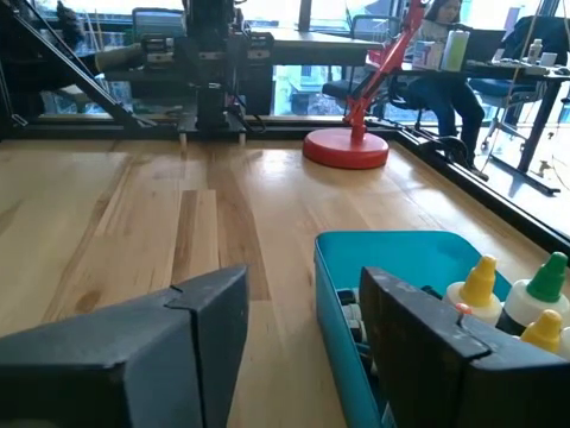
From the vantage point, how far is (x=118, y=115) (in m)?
0.672

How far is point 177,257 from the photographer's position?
0.380 m

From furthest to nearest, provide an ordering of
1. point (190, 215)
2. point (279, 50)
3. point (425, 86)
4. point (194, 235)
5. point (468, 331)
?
point (425, 86), point (279, 50), point (190, 215), point (194, 235), point (468, 331)

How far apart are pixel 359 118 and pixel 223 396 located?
0.634 m

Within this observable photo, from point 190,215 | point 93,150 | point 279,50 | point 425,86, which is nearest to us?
point 190,215

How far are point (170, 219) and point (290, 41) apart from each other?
77.6cm

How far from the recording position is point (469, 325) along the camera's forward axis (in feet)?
0.229

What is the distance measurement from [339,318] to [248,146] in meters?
0.497

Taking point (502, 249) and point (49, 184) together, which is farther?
point (49, 184)

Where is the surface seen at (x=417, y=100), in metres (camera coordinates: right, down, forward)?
(1.065, -0.913, 3.124)

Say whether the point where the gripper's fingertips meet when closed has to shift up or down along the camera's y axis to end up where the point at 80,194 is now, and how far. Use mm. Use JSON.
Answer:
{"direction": "up", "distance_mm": 44}

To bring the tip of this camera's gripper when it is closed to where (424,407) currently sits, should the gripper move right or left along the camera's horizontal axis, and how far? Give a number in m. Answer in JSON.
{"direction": "right", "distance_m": 0.019}

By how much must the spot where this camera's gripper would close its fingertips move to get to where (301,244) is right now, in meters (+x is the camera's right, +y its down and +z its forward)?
(0.010, 0.014, 0.307)

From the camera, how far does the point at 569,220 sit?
245.9 cm

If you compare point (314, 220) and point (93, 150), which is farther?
point (93, 150)

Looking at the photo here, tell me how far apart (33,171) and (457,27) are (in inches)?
101.25

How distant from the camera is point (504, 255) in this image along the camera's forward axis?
425 millimetres

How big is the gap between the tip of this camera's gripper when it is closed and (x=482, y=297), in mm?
126

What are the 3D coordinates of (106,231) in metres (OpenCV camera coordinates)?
(-0.195, 0.019, 0.413)

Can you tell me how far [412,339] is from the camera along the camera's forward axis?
0.075m

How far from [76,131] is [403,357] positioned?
2.387 feet

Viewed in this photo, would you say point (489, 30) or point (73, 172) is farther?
point (489, 30)

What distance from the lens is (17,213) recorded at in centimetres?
43.2

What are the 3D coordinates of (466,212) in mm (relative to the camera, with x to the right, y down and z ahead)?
(240, -2, 516)

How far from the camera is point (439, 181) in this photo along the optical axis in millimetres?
606

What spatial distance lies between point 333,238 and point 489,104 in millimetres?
3633

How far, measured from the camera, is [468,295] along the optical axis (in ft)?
0.643
